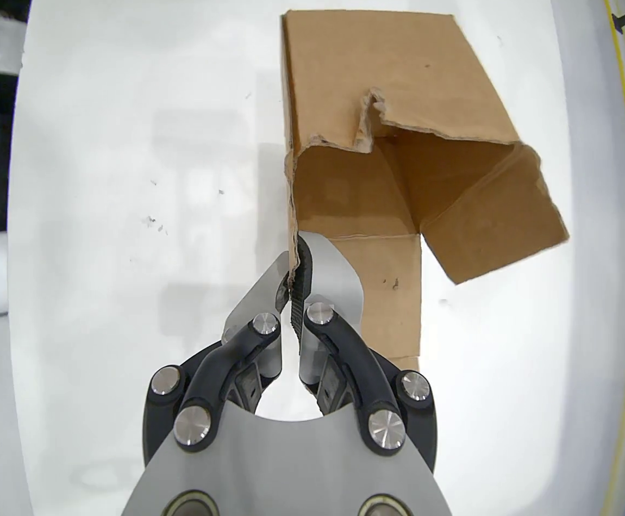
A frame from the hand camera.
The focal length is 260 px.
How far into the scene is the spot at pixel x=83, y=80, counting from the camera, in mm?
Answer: 162 millimeters
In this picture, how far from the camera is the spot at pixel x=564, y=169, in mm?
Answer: 341 millimeters
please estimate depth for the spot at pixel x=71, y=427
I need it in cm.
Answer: 16.7 centimeters
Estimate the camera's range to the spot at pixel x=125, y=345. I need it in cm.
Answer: 17.8 centimeters
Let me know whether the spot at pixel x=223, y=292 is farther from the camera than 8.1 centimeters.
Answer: yes
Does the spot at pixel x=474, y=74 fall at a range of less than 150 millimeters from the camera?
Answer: yes
